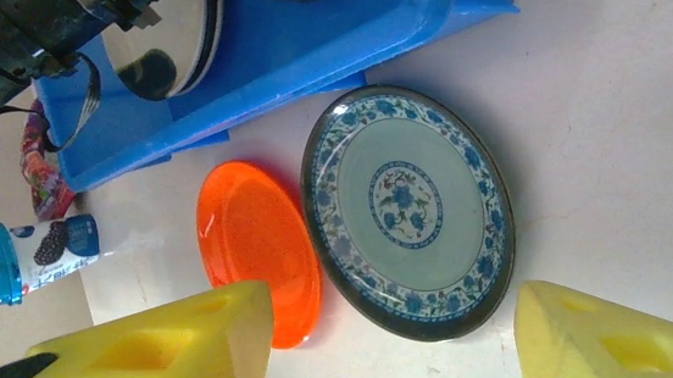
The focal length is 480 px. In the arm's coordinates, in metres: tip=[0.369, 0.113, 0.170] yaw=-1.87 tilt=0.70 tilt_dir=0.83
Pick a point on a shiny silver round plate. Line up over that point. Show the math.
Shiny silver round plate: at (172, 23)
Where the gripper would land: (601, 156)
Offset right in the image ≈ -0.312 m
Offset up in the image ≈ 0.064 m
Image right, in the arm's axes = (cos(yaw), sin(yaw)) = (cos(-1.87), sin(-1.87)) = (-0.295, -0.956)
Image up, in the arm's axes = (-sin(yaw), cos(yaw)) = (0.956, -0.295)
Move = offset right × image right + offset up × image up = -0.312 × (-0.295, -0.956) + 0.064 × (0.956, -0.295) = (0.153, 0.279) m
Target = tip + move = (0.369, 0.113) + (0.153, 0.279) = (0.522, 0.392) m
Length of the move = √(0.153² + 0.279²) = 0.318 m
Lined up already (within 0.02 m)? 0.318 ≥ 0.02, so no
